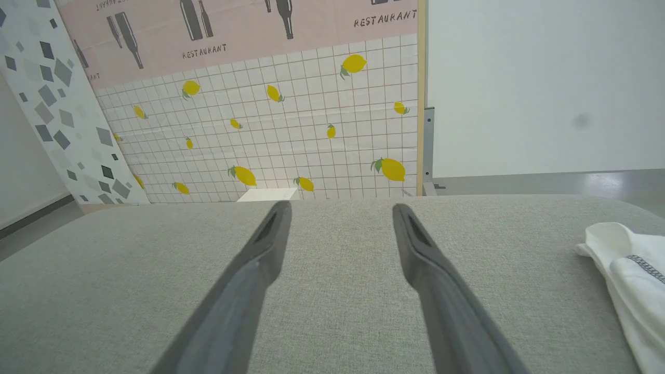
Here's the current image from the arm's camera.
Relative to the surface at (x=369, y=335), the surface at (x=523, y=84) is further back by 66 cm.
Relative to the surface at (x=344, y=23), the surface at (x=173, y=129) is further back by 29 cm.
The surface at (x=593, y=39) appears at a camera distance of 76 cm.
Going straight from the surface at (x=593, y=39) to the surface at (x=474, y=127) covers 43 cm.
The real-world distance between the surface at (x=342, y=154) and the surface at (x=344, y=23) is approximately 41 cm.
